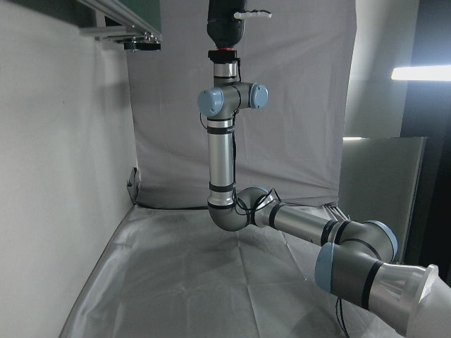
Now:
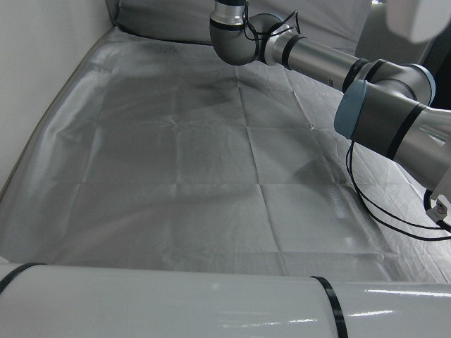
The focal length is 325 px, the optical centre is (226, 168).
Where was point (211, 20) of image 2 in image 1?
[209, 203]
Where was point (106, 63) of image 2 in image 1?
[127, 241]
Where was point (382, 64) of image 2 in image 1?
[347, 224]
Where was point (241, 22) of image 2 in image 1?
[232, 202]
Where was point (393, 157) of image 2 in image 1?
[368, 308]
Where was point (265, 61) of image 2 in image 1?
[256, 225]
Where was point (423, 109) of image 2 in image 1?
[381, 265]
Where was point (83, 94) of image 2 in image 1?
[109, 272]
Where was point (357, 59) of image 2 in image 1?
[328, 220]
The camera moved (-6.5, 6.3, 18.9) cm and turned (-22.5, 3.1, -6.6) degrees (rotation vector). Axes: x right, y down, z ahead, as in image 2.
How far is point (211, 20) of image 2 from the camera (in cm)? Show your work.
In image 1: (209, 203)
Lens distortion: small
Without the rotation = (209, 203) rotated by (22.5, -3.1, 6.6) degrees = (194, 69)
Disparity in y = 69 - 20 = 49 px
Pixels from centre = 69 - 168 = -99 px
Depth = (focal length * move down - pixels from centre * move ahead) / disparity = (325 * 6.3 - (-99) * 18.9) / 49 = (2047.5 - (-1871.1)) / 49 = 3918.6 / 49 = 80.0 cm
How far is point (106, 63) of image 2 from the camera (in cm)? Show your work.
In image 1: (127, 241)
Lens distortion: small
Without the rotation = (127, 241) rotated by (22.5, -3.1, 6.6) degrees = (107, 99)
Disparity in y = 99 - 63 = 36 px
Pixels from centre = 99 - 168 = -69 px
Depth = (focal length * move down - pixels from centre * move ahead) / disparity = (325 * 6.3 - (-69) * 18.9) / 36 = (2047.5 - (-1304.1)) / 36 = 3351.6 / 36 = 93.1 cm
